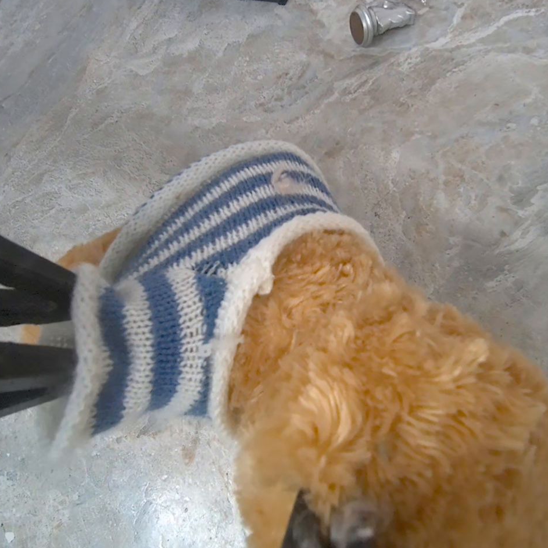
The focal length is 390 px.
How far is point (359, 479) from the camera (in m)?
0.084
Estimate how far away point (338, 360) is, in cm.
10.1
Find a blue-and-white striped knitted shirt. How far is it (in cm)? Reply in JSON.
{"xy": [164, 300], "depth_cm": 12.4}
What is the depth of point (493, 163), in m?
0.288
